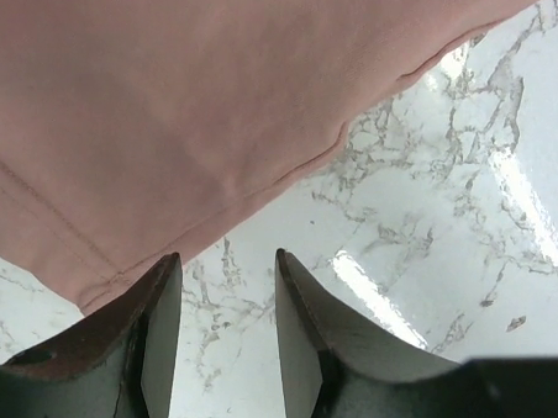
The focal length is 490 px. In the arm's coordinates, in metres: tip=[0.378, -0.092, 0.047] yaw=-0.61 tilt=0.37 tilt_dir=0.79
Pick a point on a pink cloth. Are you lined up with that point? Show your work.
Pink cloth: pixel (96, 83)
Where the gripper would land: (221, 206)
Gap right in the image ≈ -0.038 m
Gap up in the image ≈ 0.048 m
Image right, in the arm's axes = (cos(yaw), sin(yaw)) = (cos(-0.61), sin(-0.61)) = (0.820, -0.573)
Image up, in the arm's axes = (-sin(yaw), cos(yaw)) = (0.573, 0.820)
Move = gap right × image right + gap up × image up = -0.038 × (0.820, -0.573) + 0.048 × (0.573, 0.820) = (-0.004, 0.061) m
Goal = tip + move = (0.378, -0.092) + (-0.004, 0.061) = (0.374, -0.031) m
Length of the move = √((-0.004)² + 0.061²) = 0.061 m
Lined up (within 0.02 m)? 0.061 ≥ 0.02, so no
